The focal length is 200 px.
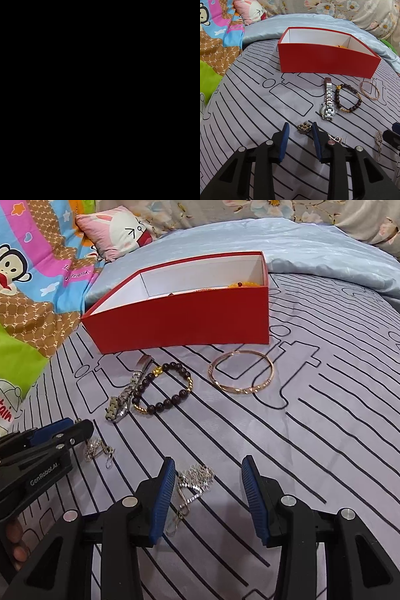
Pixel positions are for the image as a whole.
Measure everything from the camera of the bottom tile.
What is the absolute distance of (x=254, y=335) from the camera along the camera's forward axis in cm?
19.9

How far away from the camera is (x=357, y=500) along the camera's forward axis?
0.097m

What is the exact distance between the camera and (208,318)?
0.638 ft

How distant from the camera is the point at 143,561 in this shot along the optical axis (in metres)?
0.106

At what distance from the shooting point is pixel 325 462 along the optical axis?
4.76 inches

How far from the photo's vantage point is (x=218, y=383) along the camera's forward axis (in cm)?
18.6

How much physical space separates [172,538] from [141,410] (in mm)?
115

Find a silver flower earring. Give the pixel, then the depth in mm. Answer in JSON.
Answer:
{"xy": [195, 481], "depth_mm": 138}

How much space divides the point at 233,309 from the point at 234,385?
0.241 feet

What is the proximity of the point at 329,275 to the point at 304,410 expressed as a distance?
1.142ft

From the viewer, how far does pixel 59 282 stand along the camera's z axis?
1.394ft

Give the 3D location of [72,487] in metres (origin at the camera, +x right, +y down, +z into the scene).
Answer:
(-0.122, 0.079, 0.153)

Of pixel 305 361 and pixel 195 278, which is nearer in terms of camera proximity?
pixel 305 361

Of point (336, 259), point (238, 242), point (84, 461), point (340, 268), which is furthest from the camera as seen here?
point (238, 242)

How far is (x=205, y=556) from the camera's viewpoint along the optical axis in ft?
0.338

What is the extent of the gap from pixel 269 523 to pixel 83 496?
0.158m

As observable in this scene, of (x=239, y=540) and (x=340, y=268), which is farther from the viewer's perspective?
(x=340, y=268)

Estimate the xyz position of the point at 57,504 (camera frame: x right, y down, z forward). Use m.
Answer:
(-0.140, 0.098, 0.143)
